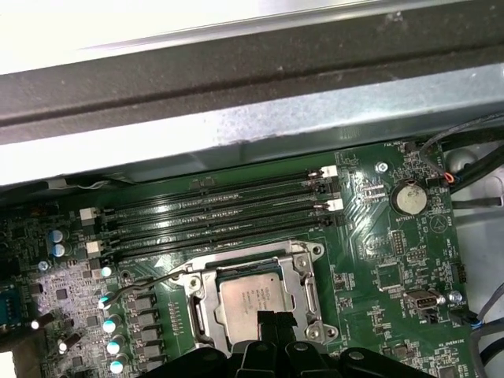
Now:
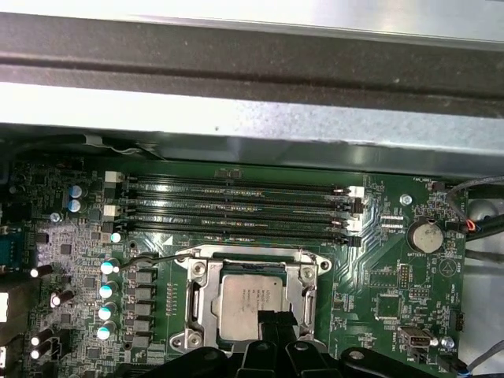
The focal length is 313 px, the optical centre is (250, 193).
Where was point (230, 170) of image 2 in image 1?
[202, 179]
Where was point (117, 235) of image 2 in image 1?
[107, 268]
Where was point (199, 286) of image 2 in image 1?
[199, 299]
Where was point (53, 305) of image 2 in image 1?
[61, 352]
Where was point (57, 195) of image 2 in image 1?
[41, 244]
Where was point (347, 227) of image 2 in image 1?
[329, 208]
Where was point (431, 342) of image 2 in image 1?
[438, 301]
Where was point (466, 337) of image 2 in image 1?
[472, 287]
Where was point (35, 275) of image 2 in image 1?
[36, 326]
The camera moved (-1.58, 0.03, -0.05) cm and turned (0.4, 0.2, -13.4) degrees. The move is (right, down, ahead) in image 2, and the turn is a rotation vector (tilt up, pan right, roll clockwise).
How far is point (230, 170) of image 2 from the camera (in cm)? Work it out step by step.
Match in image 1: (202, 179)
Lens distortion: small
Without the rotation = (202, 179) rotated by (-0.4, -0.2, 13.4) degrees = (205, 170)
Shift in x = 205 - 230 = -25 px
Pixels from centre = 205 - 250 = -45 px
Depth = (focal length * move right - pixels from centre * move ahead) / shift = (313 * (-1.58) - (-45) * (-0.05)) / (-25) = (-494.54 - 2.25) / (-25) = -496.79 / (-25) = 19.9 cm
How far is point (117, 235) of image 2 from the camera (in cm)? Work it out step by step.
Match in image 1: (107, 268)
Lens distortion: small
Without the rotation = (107, 268) rotated by (-0.4, -0.2, 13.4) degrees = (92, 235)
Shift in x = 92 - 117 = -25 px
Pixels from centre = 92 - 250 = -158 px
Depth = (focal length * move right - pixels from centre * move ahead) / shift = (313 * (-1.58) - (-158) * (-0.05)) / (-25) = (-494.54 - 7.9) / (-25) = -502.44 / (-25) = 20.1 cm
